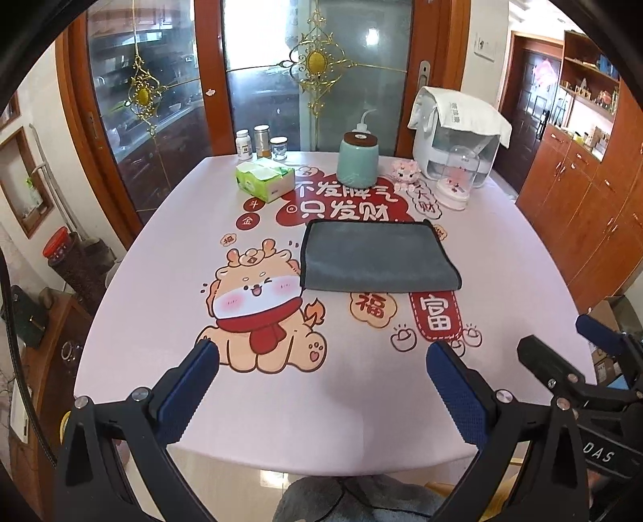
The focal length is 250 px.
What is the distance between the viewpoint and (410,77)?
58.4cm

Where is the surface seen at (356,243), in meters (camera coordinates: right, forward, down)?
(0.072, 0.487, -0.057)

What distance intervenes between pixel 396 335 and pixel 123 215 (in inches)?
57.76

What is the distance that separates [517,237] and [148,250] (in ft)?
3.21

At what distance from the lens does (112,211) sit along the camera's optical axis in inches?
38.30

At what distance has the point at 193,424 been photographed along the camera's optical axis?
0.27 meters

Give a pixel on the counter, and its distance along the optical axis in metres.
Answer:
[502, 257], 0.487 metres

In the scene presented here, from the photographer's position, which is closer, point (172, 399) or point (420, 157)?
point (172, 399)

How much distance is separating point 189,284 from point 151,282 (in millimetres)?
100

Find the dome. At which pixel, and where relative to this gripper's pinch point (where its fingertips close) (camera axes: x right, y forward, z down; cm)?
(460, 176), offset (37.9, 42.2, -29.2)

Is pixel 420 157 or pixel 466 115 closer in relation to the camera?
pixel 466 115

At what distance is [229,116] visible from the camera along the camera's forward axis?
27.61 inches

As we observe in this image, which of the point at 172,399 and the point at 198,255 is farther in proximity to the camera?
the point at 198,255

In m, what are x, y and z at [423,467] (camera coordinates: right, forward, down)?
(0.143, 0.239, 0.270)

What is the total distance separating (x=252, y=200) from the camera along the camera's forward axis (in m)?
0.60

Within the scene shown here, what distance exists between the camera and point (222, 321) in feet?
1.25

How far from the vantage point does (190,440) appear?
0.830ft

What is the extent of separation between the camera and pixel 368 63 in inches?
22.56

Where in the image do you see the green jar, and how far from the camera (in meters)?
[357,159], 0.569 meters

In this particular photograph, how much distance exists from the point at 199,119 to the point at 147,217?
680 mm

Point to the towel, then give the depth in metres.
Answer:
(373,257), 0.462 metres
